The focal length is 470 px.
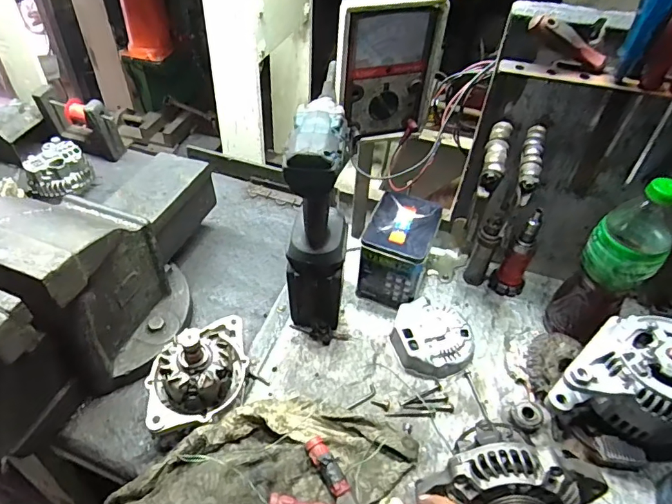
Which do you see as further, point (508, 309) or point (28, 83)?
point (28, 83)

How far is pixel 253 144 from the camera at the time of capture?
1066 millimetres

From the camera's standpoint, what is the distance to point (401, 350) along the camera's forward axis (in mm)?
679

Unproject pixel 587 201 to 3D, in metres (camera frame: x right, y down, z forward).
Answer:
(0.340, -0.070, 0.680)

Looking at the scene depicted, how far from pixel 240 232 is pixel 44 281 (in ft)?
1.525

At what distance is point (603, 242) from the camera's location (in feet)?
1.943

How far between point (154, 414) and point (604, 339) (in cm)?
54.2

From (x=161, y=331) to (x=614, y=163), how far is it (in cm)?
65.3

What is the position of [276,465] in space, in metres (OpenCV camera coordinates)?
(-0.071, 0.247, 0.550)

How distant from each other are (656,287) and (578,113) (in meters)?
0.352

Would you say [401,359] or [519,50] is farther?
[401,359]

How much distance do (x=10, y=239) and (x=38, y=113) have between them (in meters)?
0.664

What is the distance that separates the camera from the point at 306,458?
1.839 ft

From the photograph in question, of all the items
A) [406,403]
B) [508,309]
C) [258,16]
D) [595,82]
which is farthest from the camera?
[258,16]

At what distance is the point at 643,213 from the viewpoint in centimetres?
59.1

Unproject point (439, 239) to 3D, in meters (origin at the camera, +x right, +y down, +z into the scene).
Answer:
(0.174, -0.022, 0.830)

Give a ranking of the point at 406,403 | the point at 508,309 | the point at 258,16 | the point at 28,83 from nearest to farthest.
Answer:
the point at 406,403
the point at 508,309
the point at 258,16
the point at 28,83

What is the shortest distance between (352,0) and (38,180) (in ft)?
2.355

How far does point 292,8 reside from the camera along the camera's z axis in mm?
1050

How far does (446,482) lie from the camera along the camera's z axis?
0.507m

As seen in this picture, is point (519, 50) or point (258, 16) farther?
point (258, 16)

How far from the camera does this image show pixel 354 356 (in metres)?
0.684

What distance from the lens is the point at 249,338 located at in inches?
28.87
